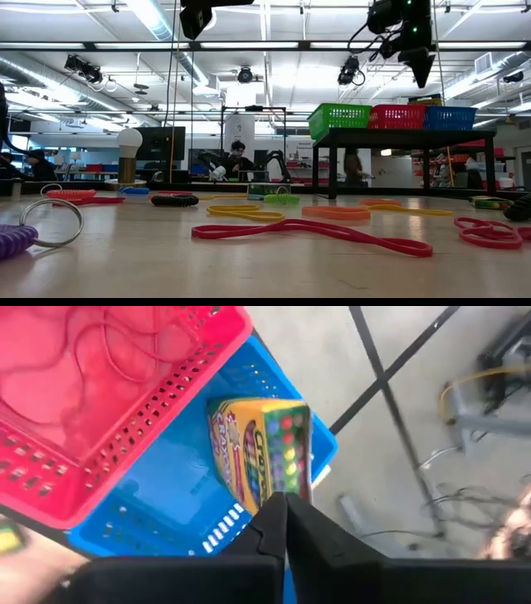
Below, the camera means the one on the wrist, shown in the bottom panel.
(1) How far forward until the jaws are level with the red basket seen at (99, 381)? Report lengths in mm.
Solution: 83
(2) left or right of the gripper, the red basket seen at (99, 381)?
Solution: left
